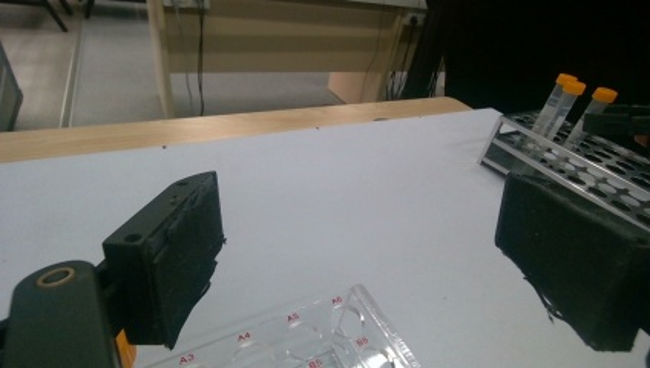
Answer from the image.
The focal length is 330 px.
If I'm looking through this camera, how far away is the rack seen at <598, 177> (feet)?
About 1.2 feet
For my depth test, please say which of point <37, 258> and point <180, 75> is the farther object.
Point <180, 75>
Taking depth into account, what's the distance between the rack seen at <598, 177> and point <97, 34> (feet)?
About 11.2 feet
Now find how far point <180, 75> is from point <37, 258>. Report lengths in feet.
About 4.8 feet
